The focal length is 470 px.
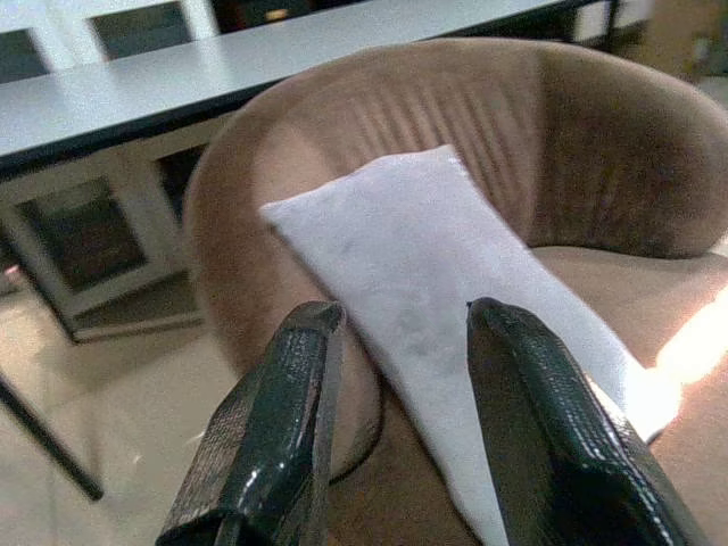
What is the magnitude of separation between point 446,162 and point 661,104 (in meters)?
0.453

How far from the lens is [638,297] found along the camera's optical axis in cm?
69.6

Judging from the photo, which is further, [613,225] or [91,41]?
[91,41]

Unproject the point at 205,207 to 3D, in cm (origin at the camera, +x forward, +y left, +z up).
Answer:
(51.7, 18.1, 7.3)

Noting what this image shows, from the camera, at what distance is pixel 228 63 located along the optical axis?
0.893 metres

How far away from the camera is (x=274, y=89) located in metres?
0.681

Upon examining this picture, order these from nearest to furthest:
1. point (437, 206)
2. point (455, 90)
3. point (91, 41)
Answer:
point (437, 206) → point (455, 90) → point (91, 41)

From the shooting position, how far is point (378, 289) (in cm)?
44.8

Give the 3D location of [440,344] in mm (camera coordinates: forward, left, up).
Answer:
(426, -66, -65)

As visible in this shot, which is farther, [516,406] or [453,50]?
[453,50]

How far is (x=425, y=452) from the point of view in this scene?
0.515 m

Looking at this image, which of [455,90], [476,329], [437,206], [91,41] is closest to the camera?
[476,329]

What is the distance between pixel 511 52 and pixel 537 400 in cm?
86.0

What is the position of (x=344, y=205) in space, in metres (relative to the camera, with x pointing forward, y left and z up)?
(0.473, 0.025, 0.069)

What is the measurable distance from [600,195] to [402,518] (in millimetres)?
617

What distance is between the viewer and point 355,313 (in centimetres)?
46.6

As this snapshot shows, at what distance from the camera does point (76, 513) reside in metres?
0.933

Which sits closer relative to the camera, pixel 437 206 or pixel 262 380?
pixel 262 380

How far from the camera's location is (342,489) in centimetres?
51.8

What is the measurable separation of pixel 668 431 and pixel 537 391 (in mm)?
558

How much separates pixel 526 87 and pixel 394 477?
651 millimetres

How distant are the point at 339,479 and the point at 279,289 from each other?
224mm

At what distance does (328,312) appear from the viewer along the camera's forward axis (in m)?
0.089
